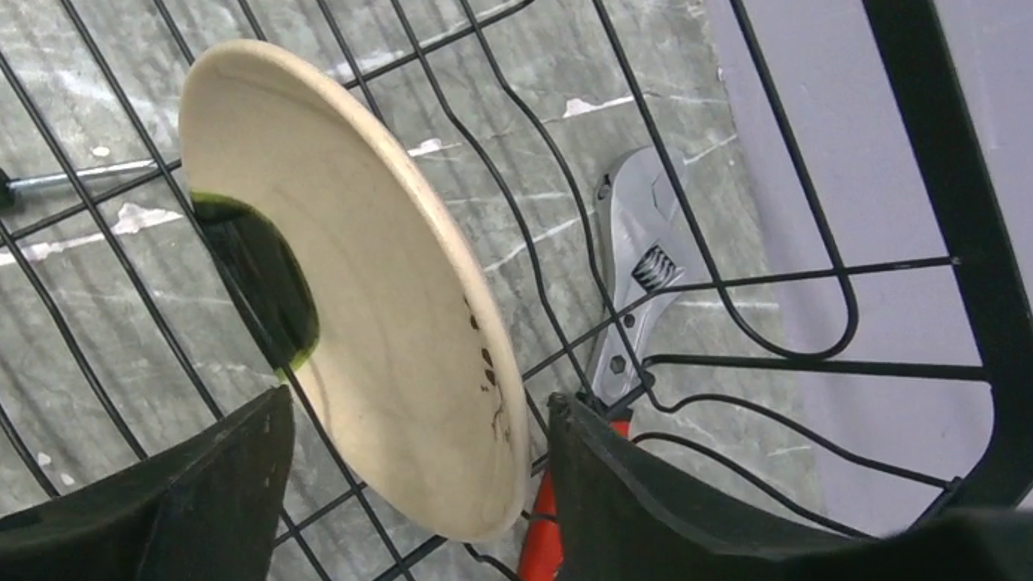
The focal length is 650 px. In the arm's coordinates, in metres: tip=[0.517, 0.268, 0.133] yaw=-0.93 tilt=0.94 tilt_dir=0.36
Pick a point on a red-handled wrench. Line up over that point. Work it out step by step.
Red-handled wrench: at (540, 572)
Going straight down, the gripper lands at: (342, 383)
Error right in the image ≈ 0.091 m
Error up in the image ≈ -0.085 m
Image right, in the arm's axes = (cos(yaw), sin(yaw)) = (cos(-0.93), sin(-0.93)) = (0.598, -0.802)
Image up, in the arm's axes = (-sin(yaw), cos(yaw)) = (0.802, 0.598)
Move = error right × image right + error up × image up = 0.091 × (0.598, -0.802) + (-0.085) × (0.802, 0.598) = (-0.014, -0.124) m
Goal = tip + move = (0.517, 0.268) + (-0.014, -0.124) = (0.503, 0.144) m
Length of the move = √((-0.014)² + (-0.124)²) = 0.125 m
Lined up already (within 0.02 m)? 0.125 ≥ 0.02, so no
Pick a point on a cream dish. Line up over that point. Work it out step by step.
Cream dish: at (364, 313)
Going straight down, the gripper lands at: (342, 383)
Error right in the image ≈ 0.001 m
Error up in the image ≈ 0.024 m
Image right, in the arm's axes = (cos(yaw), sin(yaw)) = (cos(-0.93), sin(-0.93)) = (0.598, -0.802)
Image up, in the arm's axes = (-sin(yaw), cos(yaw)) = (0.802, 0.598)
Move = error right × image right + error up × image up = 0.001 × (0.598, -0.802) + 0.024 × (0.802, 0.598) = (0.020, 0.014) m
Goal = tip + move = (0.517, 0.268) + (0.020, 0.014) = (0.537, 0.282) m
Length of the move = √(0.020² + 0.014²) = 0.024 m
Lined up already (within 0.02 m)? 0.024 ≥ 0.02, so no
